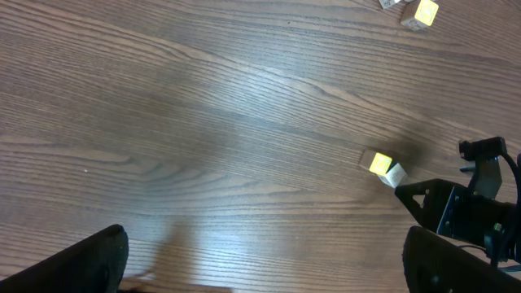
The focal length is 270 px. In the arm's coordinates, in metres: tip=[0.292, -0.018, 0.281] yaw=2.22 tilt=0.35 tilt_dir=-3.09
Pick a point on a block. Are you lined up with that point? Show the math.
Block: pixel (418, 15)
Where the gripper would land: (220, 136)
Error right in the image ≈ 0.274 m
Error up in the image ≈ 0.170 m
Image right, in the arm's axes = (cos(yaw), sin(yaw)) = (cos(2.22), sin(2.22)) = (-0.605, 0.797)
Image up, in the arm's axes = (-sin(yaw), cos(yaw)) = (-0.797, -0.605)
Move = error right * image right + error up * image up = 0.274 * (-0.605, 0.797) + 0.170 * (-0.797, -0.605) = (-0.301, 0.116) m
New position = tip + move = (0.292, -0.018) + (-0.301, 0.116) = (-0.009, 0.098) m
Distance to move = sqrt((-0.301)^2 + 0.116^2) = 0.323 m
Lined up (within 0.02 m)? 0.323 >= 0.02, so no
